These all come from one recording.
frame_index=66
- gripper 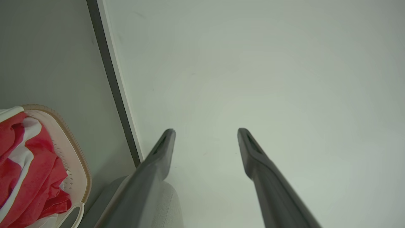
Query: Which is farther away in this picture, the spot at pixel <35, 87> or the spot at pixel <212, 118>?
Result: The spot at pixel <212, 118>
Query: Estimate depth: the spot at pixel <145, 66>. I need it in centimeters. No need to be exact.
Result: ~64 cm
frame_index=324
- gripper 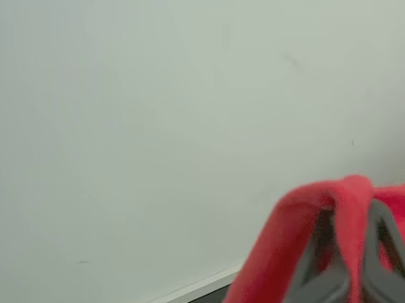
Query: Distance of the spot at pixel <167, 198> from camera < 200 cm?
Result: Yes
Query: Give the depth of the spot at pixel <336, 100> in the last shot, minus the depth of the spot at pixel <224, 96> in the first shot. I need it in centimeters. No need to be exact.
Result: 10 cm
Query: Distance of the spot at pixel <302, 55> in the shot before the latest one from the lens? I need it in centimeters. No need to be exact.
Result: ~56 cm
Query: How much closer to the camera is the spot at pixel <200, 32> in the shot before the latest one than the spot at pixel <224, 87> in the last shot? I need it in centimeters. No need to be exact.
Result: 13 cm
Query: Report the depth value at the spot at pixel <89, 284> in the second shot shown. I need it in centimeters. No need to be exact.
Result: ~73 cm
